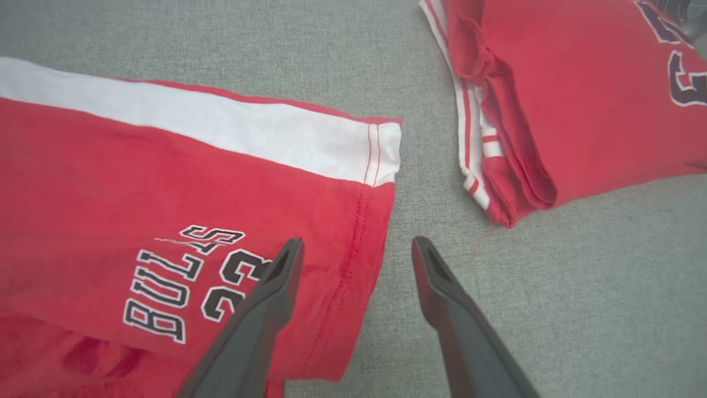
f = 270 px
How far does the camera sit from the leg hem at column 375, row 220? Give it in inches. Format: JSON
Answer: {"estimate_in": 5.3}
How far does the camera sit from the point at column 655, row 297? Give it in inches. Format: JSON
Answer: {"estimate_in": 6.4}
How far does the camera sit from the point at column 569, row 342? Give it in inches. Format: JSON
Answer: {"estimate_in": 5.9}
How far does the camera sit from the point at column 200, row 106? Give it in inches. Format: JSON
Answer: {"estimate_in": 5.6}
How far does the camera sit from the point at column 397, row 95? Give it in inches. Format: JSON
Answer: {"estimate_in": 6.7}
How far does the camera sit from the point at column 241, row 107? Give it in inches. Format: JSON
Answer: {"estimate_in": 5.8}
